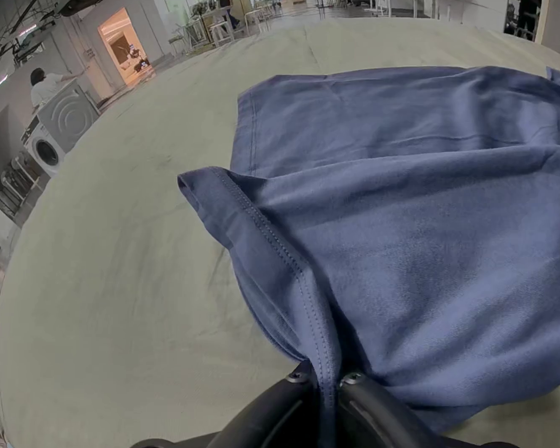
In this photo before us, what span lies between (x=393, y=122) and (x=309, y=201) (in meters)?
0.097

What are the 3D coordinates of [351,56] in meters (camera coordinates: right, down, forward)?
(0.090, -0.253, 0.294)

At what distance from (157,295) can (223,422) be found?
0.085 metres

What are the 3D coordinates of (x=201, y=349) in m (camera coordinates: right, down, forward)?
(-0.044, 0.063, 0.111)

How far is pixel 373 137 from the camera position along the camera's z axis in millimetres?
153

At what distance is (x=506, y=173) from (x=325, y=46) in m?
0.392

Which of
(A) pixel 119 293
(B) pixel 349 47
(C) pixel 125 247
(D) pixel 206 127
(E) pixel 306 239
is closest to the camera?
(E) pixel 306 239

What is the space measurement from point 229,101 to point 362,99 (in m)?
0.167

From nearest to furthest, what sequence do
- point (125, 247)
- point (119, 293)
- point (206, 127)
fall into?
point (119, 293), point (125, 247), point (206, 127)

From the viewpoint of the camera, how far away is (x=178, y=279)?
139 millimetres

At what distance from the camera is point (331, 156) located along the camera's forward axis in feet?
0.500

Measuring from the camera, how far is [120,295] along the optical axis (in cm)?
15.0

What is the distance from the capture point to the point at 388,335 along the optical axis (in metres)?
0.091

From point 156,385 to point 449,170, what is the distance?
20.9cm

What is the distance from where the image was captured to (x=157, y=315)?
12.9 centimetres

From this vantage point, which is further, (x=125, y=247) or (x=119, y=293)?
(x=125, y=247)

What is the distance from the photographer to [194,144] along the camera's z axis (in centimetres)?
23.0

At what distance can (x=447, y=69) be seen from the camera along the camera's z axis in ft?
0.620

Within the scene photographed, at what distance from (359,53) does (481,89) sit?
205 mm

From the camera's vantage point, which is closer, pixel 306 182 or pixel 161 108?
pixel 306 182

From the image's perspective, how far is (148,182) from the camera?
220 millimetres

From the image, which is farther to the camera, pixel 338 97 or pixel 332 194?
pixel 338 97

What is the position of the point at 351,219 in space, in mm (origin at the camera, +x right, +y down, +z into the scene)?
(38, -3, 123)
